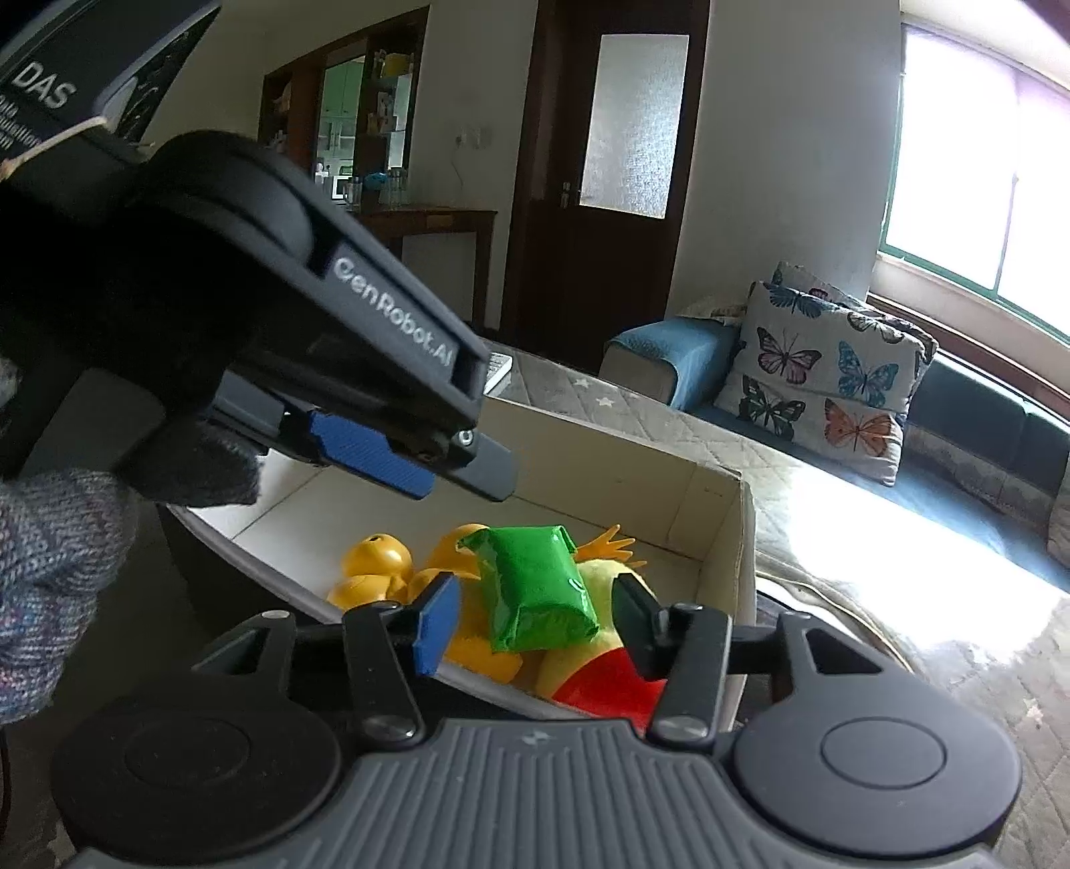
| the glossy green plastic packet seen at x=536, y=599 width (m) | 0.037 |
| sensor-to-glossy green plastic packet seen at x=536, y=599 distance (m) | 0.172 |
